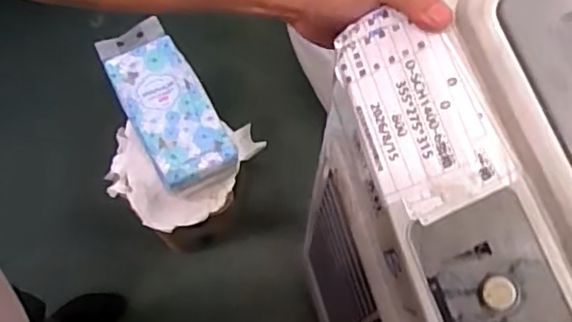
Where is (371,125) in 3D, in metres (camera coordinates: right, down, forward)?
(0.062, -0.026, 0.451)

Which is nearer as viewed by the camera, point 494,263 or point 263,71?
point 494,263

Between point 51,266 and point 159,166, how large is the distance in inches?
19.77

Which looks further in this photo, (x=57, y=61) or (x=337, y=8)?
(x=57, y=61)

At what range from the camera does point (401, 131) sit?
0.441 meters

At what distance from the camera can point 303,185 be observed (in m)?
1.598

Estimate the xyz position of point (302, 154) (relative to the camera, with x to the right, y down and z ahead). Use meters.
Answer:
(0.044, -0.016, 1.629)

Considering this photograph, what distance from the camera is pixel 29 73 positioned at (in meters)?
1.729

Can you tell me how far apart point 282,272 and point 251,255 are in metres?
0.103

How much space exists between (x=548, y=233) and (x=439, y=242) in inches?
2.70

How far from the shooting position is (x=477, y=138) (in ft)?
1.376

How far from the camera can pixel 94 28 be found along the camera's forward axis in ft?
5.849

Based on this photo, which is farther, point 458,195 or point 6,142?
point 6,142

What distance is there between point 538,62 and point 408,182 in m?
0.117

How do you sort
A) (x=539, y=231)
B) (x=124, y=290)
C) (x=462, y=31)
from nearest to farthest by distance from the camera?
(x=539, y=231)
(x=462, y=31)
(x=124, y=290)

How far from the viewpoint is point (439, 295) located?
408 mm

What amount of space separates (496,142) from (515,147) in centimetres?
1.2

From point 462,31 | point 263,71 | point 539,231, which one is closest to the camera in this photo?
point 539,231

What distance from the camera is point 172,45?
54.20 inches

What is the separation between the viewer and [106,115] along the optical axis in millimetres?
1732

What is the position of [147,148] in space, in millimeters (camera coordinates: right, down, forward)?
(-288, -25, 1283)

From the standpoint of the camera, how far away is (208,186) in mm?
1311

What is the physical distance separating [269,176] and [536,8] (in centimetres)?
123.9
